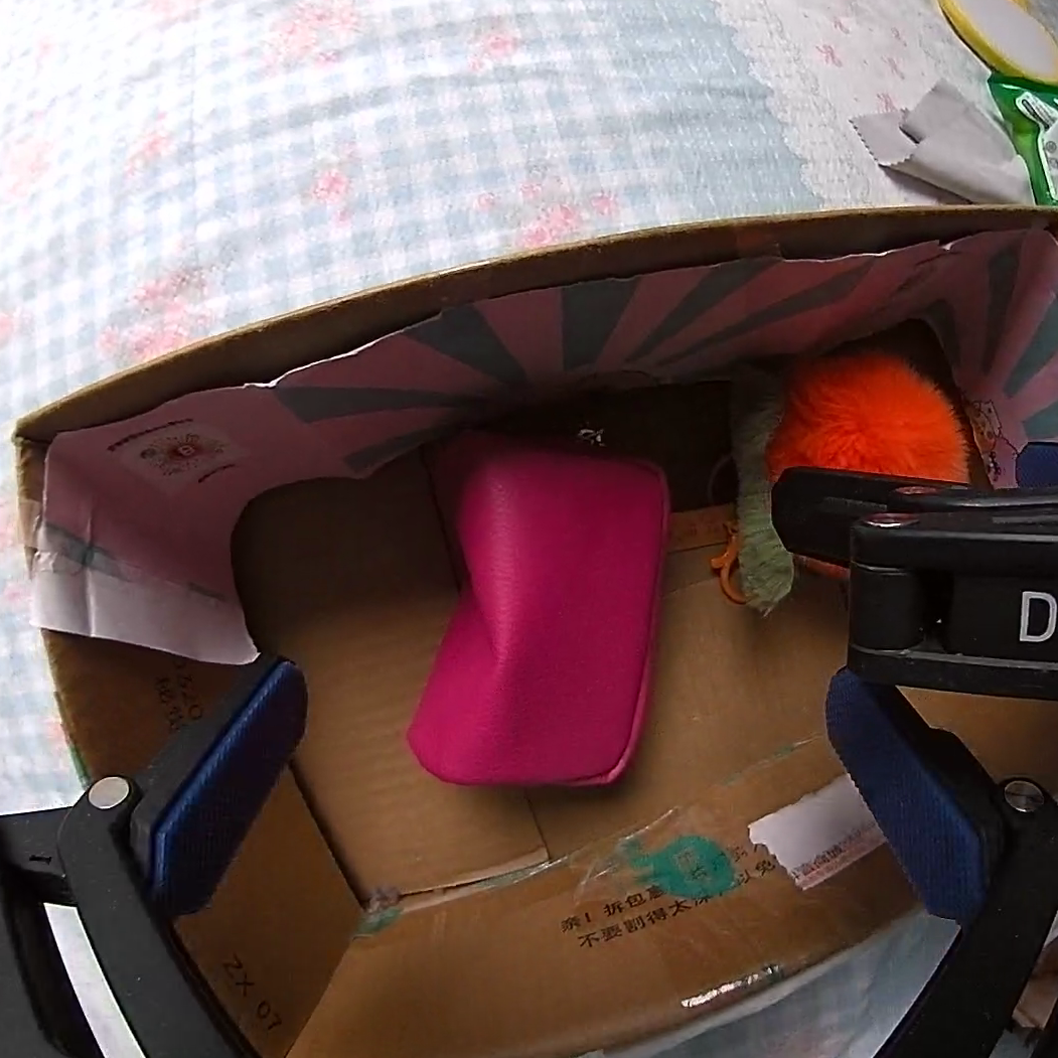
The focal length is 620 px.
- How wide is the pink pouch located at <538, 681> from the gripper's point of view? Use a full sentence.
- Edge to edge, the pink pouch located at <538, 681> spans 0.055 meters.
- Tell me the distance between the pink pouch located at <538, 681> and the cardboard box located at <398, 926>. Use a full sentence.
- The pink pouch located at <538, 681> and the cardboard box located at <398, 926> are 0.105 meters apart.
